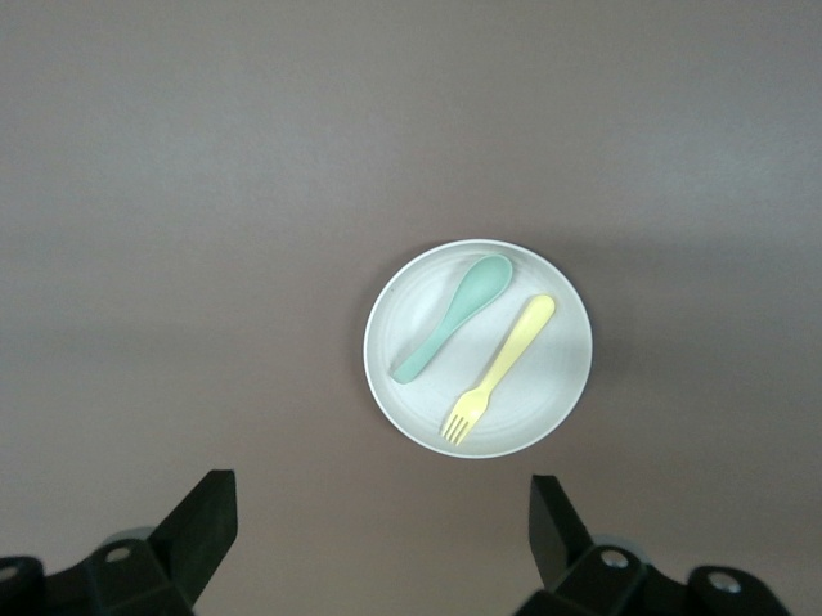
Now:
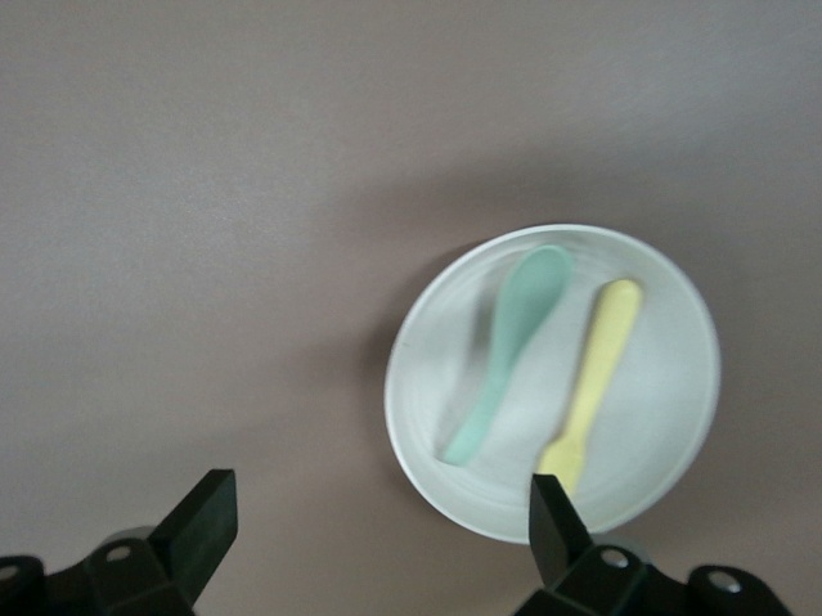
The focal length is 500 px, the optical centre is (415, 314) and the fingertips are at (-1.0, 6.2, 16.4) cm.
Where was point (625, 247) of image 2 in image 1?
[553, 274]
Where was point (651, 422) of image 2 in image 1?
[539, 399]
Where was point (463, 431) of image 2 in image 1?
[410, 360]
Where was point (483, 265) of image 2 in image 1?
[458, 255]
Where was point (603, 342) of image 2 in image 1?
[522, 333]
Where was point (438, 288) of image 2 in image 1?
[424, 260]
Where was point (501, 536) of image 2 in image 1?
[419, 441]
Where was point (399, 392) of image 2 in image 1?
[378, 320]
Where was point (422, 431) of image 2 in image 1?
[385, 352]
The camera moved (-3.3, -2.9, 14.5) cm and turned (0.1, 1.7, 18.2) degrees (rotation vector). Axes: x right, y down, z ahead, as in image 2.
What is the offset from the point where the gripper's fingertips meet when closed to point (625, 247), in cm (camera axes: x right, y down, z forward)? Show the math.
Match in image 1: (553, 274)
Lens distortion: small
Corrected for the turn = (553, 274) rotated by (-0.1, -1.7, -18.2) degrees = (518, 237)
Disparity in x = 518 - 625 = -107 px
Pixels from centre = 518 - 415 = 103 px
Depth = (focal length * move right - pixels from centre * move ahead) / disparity = (500 * (-3.3) - 103 * 14.5) / (-107) = (-1650 - 1493.5) / (-107) = -3143.5 / (-107) = 29.4 cm
Right of the camera = (x - centre x) * depth / focal length = (625 - 415) * 29.4 / 500 = 12.3 cm
Down from the camera = (y - centre y) * depth / focal length = (247 - 314) * 29.4 / 500 = -3.9 cm
From the fingertips = (right, down, depth) - fingertips = (12.3, -3.9, 29.4) - (-1.0, 6.2, 16.4) = (13.3, -10.1, 13.0) cm
Is that point where the fingertips would close? no
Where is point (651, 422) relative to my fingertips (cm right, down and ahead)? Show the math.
Match in image 1: (539, 399)
Lens distortion: small
Corrected for the turn = (539, 399) rotated by (-0.1, -1.7, -18.2) degrees = (544, 359)
Disparity in x = 544 - 651 = -107 px
Pixels from centre = 544 - 415 = 129 px
Depth = (focal length * move right - pixels from centre * move ahead) / disparity = (500 * (-3.3) - 129 * 14.5) / (-107) = (-1650 - 1870.5) / (-107) = -3520.5 / (-107) = 32.9 cm
Right of the camera ~ 15.7 cm
Down from the camera ~ 7.2 cm
From the fingertips = (right, down, depth) - fingertips = (15.7, 7.2, 32.9) - (-1.0, 6.2, 16.4) = (16.7, 1.0, 16.5) cm
Is that point where the fingertips would close? no
